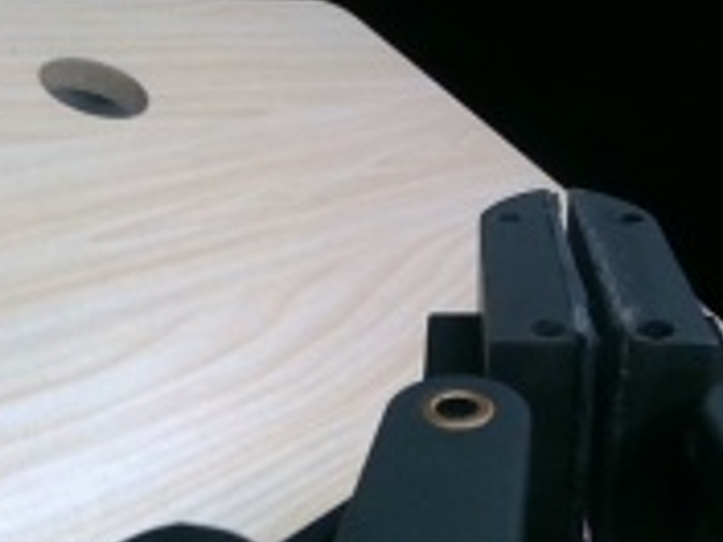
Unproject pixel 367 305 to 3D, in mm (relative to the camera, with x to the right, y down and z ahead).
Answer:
(4, 15, 389)

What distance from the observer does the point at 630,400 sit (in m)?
0.077

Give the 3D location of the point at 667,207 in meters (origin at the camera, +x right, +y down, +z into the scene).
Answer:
(0.482, -0.099, 1.348)

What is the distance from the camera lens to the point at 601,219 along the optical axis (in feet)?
0.322

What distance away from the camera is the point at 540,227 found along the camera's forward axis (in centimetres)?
10.1

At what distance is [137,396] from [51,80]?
18.8 cm

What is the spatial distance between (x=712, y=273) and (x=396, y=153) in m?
0.974

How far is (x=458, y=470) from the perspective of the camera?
6.4 centimetres

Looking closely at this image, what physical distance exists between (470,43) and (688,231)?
1.630 ft

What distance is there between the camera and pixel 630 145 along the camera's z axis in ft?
4.467

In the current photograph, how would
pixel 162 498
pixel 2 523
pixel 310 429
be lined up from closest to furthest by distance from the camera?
pixel 2 523 < pixel 162 498 < pixel 310 429

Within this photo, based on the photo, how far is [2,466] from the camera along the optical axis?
269 mm

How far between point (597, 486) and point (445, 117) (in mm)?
503

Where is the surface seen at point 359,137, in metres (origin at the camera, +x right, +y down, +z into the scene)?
(0.000, -0.076, 0.502)

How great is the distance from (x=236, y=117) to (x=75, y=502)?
24.3 centimetres

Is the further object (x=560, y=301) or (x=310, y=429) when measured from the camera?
(x=310, y=429)

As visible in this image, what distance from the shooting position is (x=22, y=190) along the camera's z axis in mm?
359

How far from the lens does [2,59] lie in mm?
420

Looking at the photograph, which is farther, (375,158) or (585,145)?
(585,145)

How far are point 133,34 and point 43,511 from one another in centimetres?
29.7

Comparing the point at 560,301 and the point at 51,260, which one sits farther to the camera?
the point at 51,260

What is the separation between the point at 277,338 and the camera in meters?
0.351

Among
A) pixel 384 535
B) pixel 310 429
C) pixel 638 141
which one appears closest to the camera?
pixel 384 535
